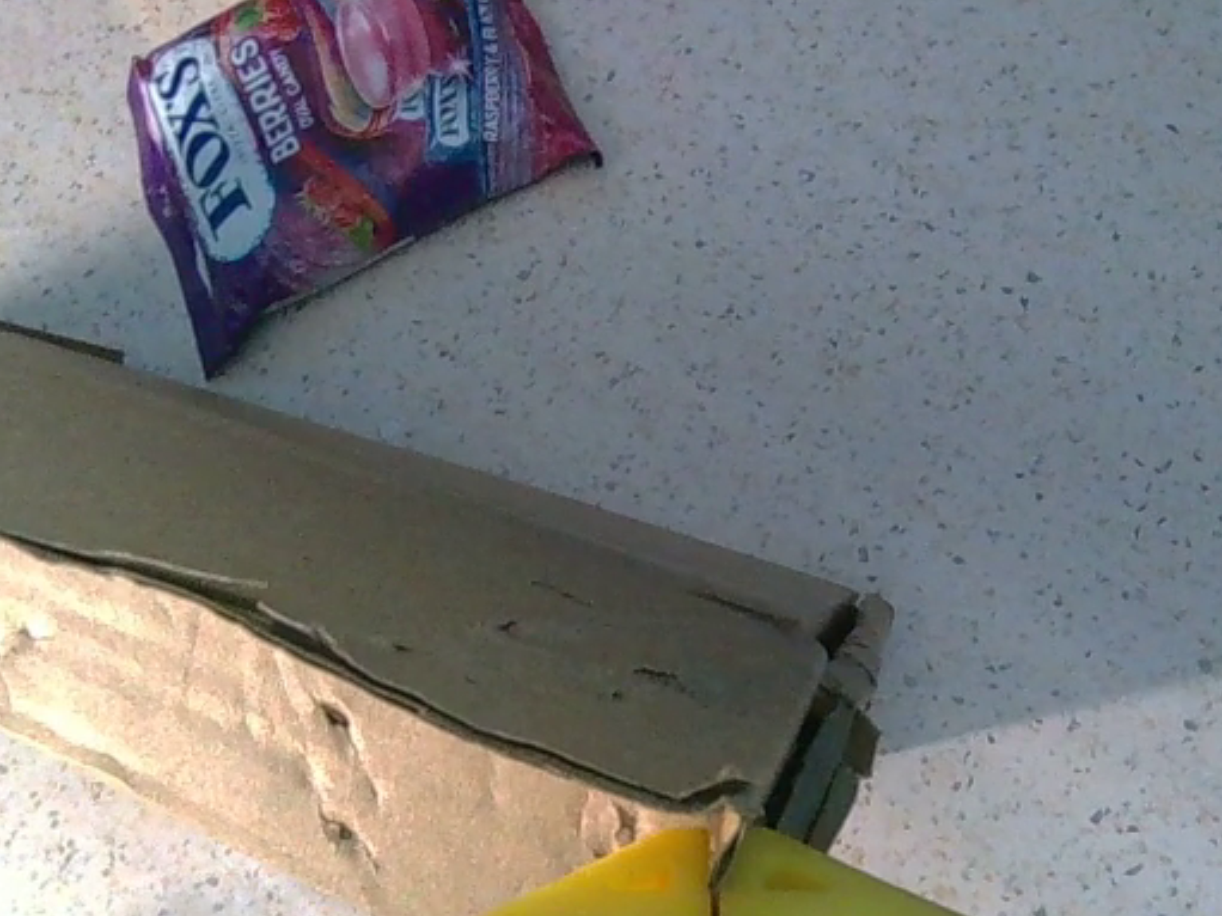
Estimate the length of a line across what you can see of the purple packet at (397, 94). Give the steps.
True span ≈ 16.0 cm
Edges: (158, 226), (533, 20)
Span in pixels = √((533 − 158)² + (226 − 20)²) = 428 px
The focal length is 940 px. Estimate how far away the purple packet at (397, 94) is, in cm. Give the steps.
Distance = focal length × true span ÷ span in pixels = 940 × 16.0 ÷ 428 = 35.1 cm
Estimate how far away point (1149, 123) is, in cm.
30.5
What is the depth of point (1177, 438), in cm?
27.9
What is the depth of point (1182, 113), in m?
0.30
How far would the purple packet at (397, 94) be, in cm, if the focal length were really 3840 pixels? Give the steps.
Distance = focal length × true span ÷ span in pixels = 3840 × 16.0 ÷ 428 = 143.6 cm
